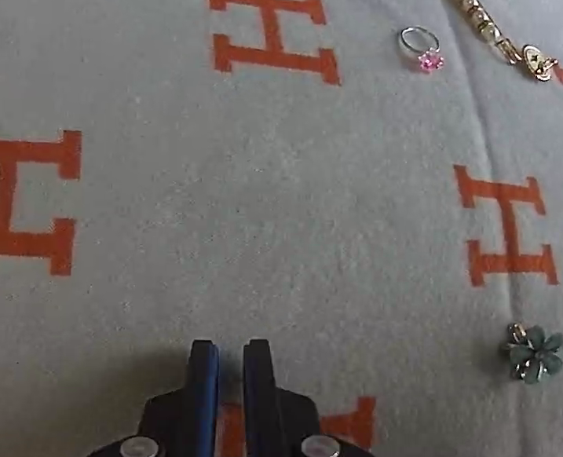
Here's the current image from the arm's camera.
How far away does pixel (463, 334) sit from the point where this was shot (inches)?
6.0
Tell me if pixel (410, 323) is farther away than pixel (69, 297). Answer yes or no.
Yes
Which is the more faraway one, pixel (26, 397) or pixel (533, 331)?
pixel (533, 331)
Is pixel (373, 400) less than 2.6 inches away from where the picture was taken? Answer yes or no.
No
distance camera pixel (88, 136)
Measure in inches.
5.4
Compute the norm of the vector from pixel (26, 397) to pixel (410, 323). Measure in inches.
4.6
